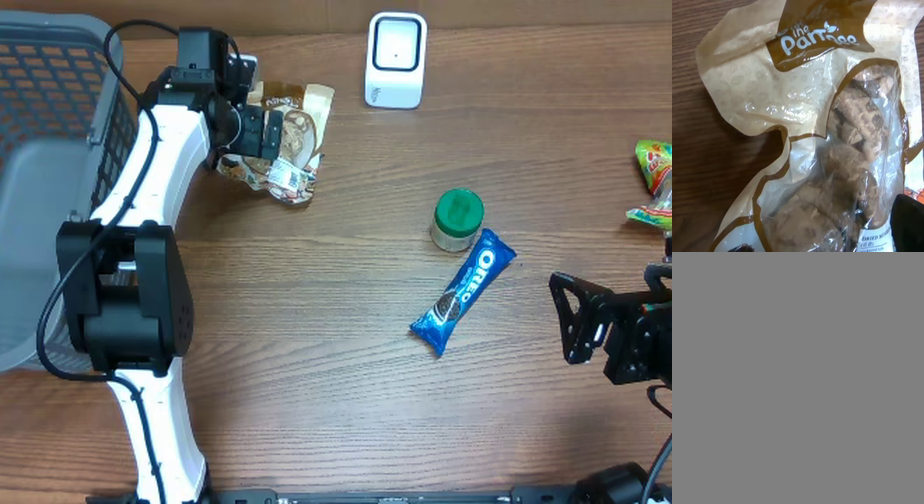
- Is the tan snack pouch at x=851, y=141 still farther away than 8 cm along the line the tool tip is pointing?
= nope
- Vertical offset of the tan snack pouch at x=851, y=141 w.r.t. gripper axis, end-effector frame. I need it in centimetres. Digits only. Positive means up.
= +0.4
